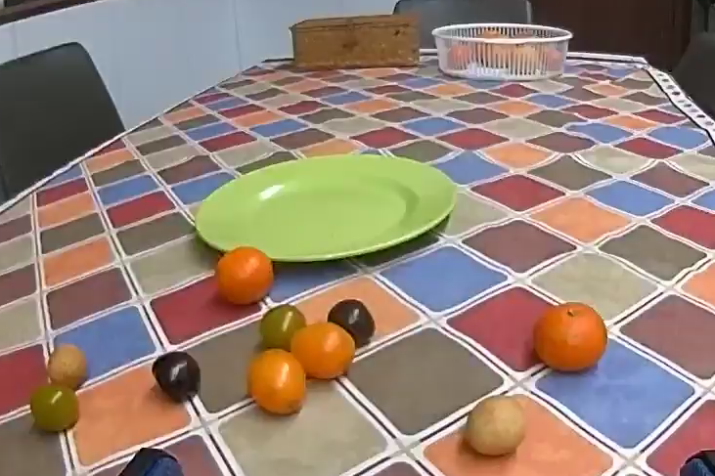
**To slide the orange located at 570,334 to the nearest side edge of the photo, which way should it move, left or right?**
Right

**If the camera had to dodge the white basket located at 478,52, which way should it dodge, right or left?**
Left

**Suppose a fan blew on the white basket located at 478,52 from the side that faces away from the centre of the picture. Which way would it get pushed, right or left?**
Left

